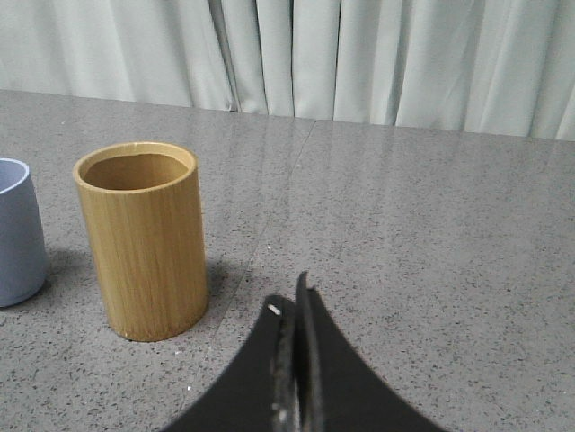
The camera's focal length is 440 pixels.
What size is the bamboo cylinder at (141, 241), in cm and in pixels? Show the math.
Actual size ~ 15.0 cm
Endpoints: (133, 142), (149, 340)
Size in pixels = sqrt((149 - 133)**2 + (340 - 142)**2) = 199 px
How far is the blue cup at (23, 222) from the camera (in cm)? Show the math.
Actual size ~ 11.2 cm
Endpoints: (23, 163), (23, 300)
Size in pixels = 300 - 163 = 137 px
Distance = focal length * actual size / size in pixels = 440 * 11.2 / 137 = 36.0 cm
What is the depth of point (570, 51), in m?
0.666
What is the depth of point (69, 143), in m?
0.669
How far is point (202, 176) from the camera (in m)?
0.584
